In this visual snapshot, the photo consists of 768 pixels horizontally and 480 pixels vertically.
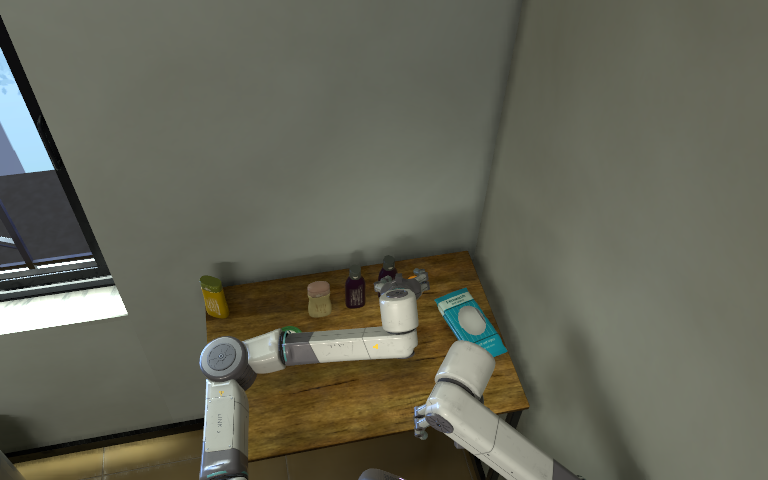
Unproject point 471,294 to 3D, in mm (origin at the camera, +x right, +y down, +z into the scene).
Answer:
(240, 150, 1866)

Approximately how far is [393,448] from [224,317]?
35.17 inches

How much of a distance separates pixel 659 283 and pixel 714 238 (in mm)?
163

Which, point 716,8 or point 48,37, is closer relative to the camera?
point 716,8

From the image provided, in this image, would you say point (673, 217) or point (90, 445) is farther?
point (90, 445)

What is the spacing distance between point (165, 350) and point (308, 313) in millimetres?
522

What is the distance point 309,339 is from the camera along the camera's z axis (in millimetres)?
1425

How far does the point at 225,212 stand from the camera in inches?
65.90

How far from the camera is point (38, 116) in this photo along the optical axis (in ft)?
4.95

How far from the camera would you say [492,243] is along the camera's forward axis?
6.014ft

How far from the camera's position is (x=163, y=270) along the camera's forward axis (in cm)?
177.7

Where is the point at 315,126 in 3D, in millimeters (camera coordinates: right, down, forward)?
(-155, -257, 1540)

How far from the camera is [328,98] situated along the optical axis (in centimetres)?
149.2

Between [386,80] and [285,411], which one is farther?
[285,411]

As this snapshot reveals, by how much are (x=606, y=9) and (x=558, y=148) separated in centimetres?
31.4

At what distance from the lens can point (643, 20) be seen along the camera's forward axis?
1.00 metres

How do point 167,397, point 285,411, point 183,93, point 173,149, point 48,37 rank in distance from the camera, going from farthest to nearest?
point 167,397 > point 285,411 > point 173,149 > point 183,93 > point 48,37

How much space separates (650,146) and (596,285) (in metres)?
0.33

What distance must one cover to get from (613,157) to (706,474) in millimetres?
514

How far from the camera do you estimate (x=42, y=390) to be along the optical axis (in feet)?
6.71

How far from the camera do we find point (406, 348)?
1394mm

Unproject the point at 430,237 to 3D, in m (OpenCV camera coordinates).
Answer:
(0.131, -0.007, 1.912)

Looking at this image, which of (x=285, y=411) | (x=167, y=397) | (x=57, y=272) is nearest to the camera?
(x=285, y=411)
